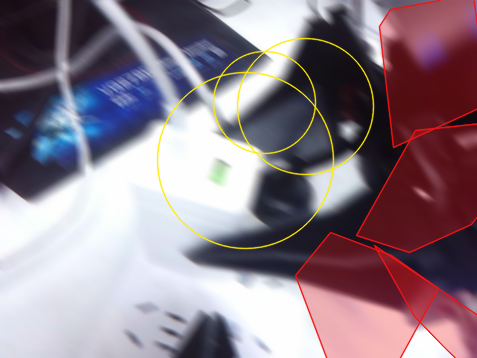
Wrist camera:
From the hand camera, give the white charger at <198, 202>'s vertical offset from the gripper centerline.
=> Approximately 15 millimetres up.
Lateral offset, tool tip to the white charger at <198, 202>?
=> Something like 7 millimetres to the left.
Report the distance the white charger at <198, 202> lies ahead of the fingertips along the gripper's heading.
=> Approximately 34 millimetres.
